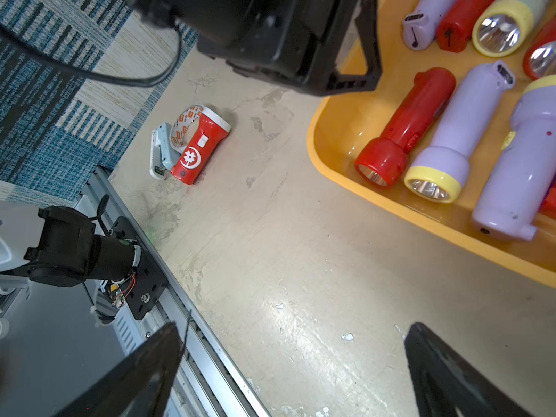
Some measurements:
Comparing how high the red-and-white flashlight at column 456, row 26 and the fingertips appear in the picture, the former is higher.
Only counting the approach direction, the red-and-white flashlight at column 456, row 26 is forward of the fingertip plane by 238 millimeters.
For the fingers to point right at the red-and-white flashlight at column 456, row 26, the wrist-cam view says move up.
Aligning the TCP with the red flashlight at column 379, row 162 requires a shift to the right.
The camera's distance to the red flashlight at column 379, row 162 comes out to 234 millimeters.
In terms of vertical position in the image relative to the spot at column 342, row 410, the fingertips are further up.
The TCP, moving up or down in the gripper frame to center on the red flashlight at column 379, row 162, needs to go 20 millimeters up.
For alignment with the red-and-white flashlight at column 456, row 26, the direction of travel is right.
